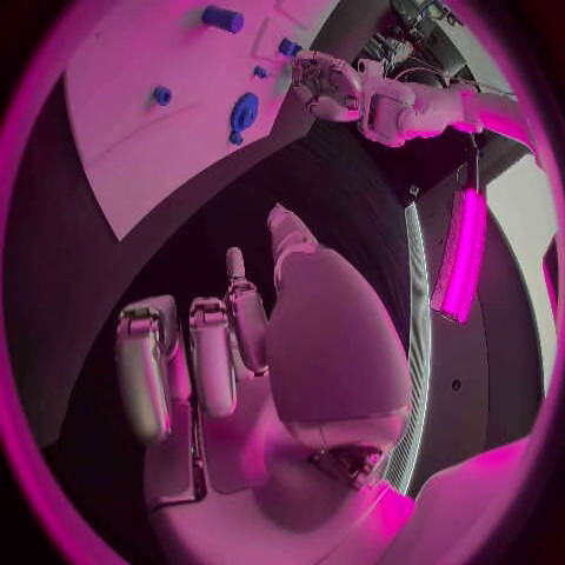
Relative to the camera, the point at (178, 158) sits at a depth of 172 millimetres.
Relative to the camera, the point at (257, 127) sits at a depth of 293 millimetres.
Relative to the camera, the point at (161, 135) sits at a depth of 121 millimetres.
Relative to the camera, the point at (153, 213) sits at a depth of 203 millimetres.
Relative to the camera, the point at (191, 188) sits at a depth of 261 millimetres.
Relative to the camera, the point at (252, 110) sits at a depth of 209 millimetres.
